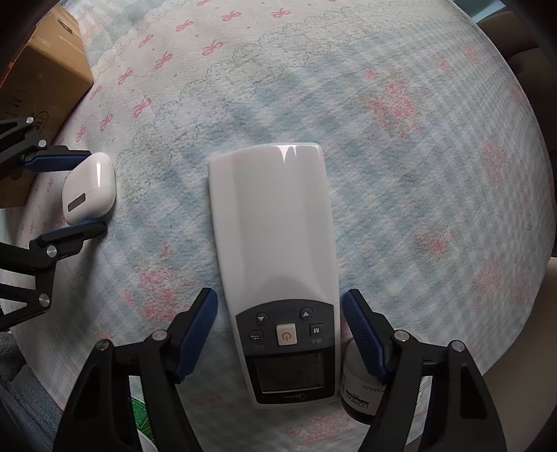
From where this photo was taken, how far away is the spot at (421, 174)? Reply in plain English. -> Depth: 4.5 in.
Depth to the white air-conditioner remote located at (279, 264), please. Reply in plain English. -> The white air-conditioner remote located at (279, 264) sits about 4.0 in away.
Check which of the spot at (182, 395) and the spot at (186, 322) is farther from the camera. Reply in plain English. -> Farther: the spot at (182, 395)
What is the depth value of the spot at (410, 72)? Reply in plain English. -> Maybe 4.2 in.
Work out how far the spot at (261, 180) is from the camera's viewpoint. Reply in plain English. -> 3.9 in.
